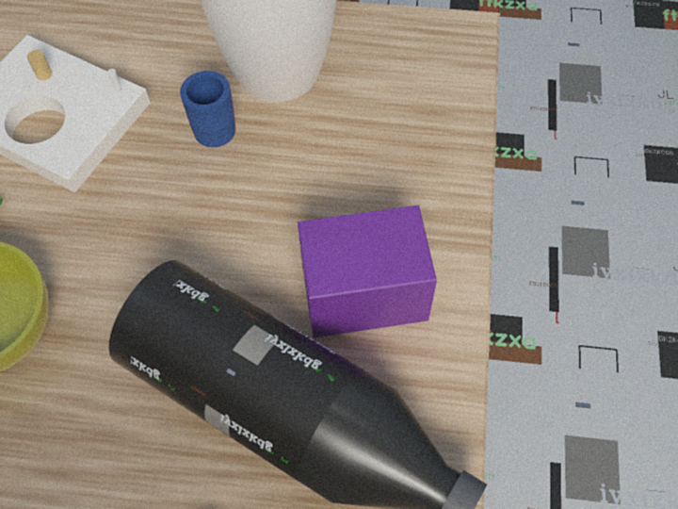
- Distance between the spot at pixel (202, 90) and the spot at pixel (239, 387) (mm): 217
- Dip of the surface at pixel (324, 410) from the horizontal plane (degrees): 6
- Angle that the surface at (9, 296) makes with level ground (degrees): 0
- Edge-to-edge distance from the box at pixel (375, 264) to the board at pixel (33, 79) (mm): 154
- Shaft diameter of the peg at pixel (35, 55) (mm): 11
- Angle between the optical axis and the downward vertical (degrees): 29
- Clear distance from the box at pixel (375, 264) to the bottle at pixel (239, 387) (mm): 13
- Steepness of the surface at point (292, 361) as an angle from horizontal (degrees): 16
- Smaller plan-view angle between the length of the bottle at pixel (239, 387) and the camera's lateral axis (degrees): 32
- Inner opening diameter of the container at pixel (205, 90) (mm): 23
